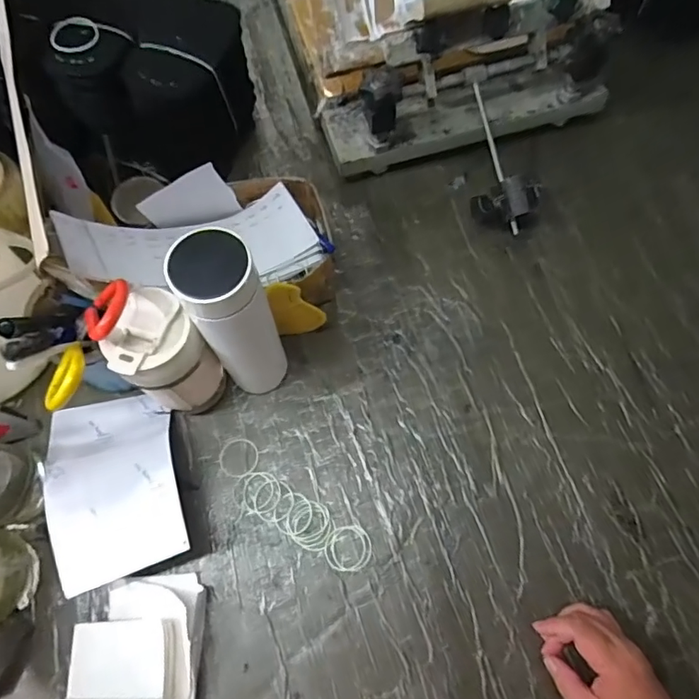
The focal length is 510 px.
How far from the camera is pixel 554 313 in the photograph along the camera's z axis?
0.599m

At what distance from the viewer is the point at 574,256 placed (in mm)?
619

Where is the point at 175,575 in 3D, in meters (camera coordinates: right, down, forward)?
(-0.171, 0.222, 0.497)

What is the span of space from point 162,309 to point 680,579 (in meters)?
0.552

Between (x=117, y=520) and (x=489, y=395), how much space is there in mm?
399

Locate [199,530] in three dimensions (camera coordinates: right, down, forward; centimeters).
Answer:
(-15.5, 18.6, 52.0)

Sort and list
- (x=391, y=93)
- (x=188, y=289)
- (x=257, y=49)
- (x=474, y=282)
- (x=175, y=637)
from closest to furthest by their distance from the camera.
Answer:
(x=188, y=289) < (x=175, y=637) < (x=391, y=93) < (x=474, y=282) < (x=257, y=49)

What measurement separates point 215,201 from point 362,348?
230 mm

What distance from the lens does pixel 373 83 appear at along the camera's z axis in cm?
54.3

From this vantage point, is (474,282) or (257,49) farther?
(257,49)

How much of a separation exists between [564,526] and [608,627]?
0.098 m

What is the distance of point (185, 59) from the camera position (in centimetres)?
55.6

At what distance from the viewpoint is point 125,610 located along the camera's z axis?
0.472 m

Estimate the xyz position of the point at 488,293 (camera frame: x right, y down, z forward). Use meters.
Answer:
(0.168, -0.068, 0.613)

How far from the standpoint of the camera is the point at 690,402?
55.6cm

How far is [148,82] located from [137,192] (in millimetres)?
114

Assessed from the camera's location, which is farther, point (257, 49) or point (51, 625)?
point (257, 49)

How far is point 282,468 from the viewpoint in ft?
1.778

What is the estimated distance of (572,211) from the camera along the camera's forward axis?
63.3 cm

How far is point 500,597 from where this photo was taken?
49.1 centimetres

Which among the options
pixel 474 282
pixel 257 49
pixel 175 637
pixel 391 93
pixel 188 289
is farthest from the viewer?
pixel 257 49

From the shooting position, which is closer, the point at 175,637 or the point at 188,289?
the point at 188,289

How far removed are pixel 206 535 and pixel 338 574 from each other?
140 mm
